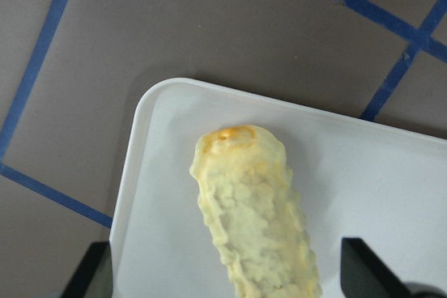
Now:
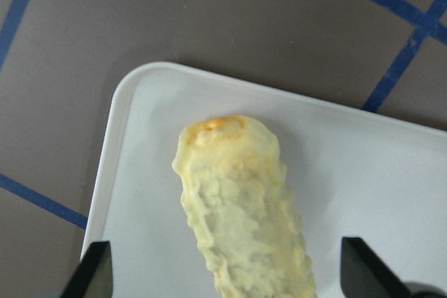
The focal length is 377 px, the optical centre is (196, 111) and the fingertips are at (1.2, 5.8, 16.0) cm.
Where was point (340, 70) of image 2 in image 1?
[340, 83]
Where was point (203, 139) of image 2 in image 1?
[218, 148]
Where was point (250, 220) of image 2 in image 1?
[261, 220]
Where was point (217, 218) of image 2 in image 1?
[230, 218]
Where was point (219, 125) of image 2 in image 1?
[232, 135]
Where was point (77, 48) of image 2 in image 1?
[102, 66]
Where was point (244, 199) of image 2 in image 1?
[254, 201]
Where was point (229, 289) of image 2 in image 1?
[241, 280]
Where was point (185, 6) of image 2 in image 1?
[200, 26]
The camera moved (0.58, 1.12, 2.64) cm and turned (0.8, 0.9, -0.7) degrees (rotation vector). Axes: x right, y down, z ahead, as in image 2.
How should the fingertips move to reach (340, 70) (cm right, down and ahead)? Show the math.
Match in image 1: (340, 83)
Lens distortion: small
With the camera's turn undone = (340, 83) rotated by (-0.8, -0.9, 0.7) degrees = (333, 90)
Disparity in y = 90 - 70 = 20 px
Pixels from centre = 90 - 111 = -21 px
Depth = (focal length * move down - pixels from centre * move ahead) / disparity = (377 * 1.12 - (-21) * 2.64) / 20 = (422.24 - (-55.44)) / 20 = 477.68 / 20 = 23.9 cm
Right of the camera = (x - centre x) * depth / focal length = (340 - 196) * 23.9 / 377 = 9.1 cm
Down from the camera = (y - centre y) * depth / focal length = (70 - 111) * 23.9 / 377 = -2.6 cm
Offset = (right, down, depth) - fingertips = (9.1, -2.6, 23.9) - (1.2, 5.8, 16.0) = (7.9, -8.4, 7.9) cm
If I closed now, would that point be between the fingertips? no
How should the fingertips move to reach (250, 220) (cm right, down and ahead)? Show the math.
Match in image 1: (261, 220)
Lens distortion: small
With the camera's turn undone = (261, 220) rotated by (-0.8, -0.9, 0.7) degrees = (254, 226)
Disparity in y = 226 - 220 = 6 px, too small to triangulate
Depth by eye ≈ 22.4 cm
Right of the camera = (x - centre x) * depth / focal length = (250 - 196) * 22.4 / 377 = 3.2 cm
Down from the camera = (y - centre y) * depth / focal length = (220 - 111) * 22.4 / 377 = 6.5 cm
Offset = (right, down, depth) - fingertips = (3.2, 6.5, 22.4) - (1.2, 5.8, 16.0) = (2.0, 0.7, 6.4) cm
If I closed now, would that point be between the fingertips? no
